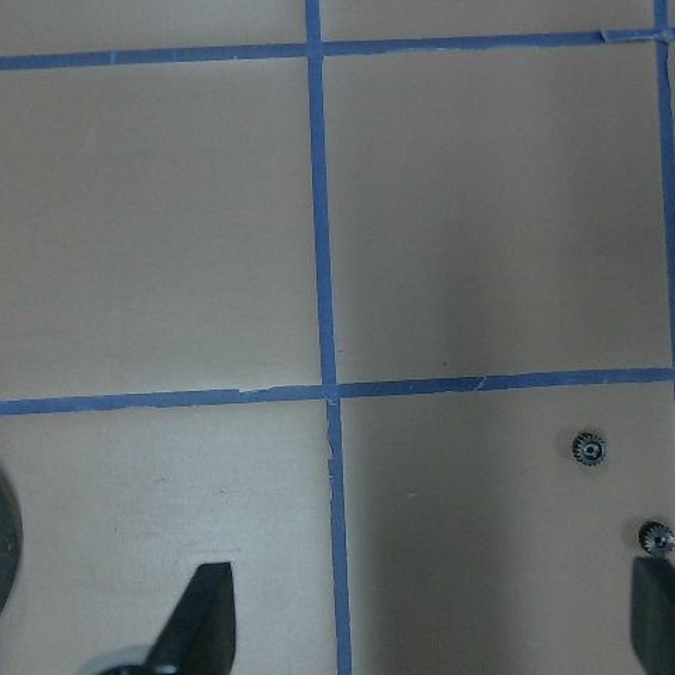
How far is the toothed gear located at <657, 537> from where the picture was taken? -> 17.5 inches
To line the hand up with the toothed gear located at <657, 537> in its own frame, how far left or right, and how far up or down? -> 6.9 inches right, 4.3 inches down
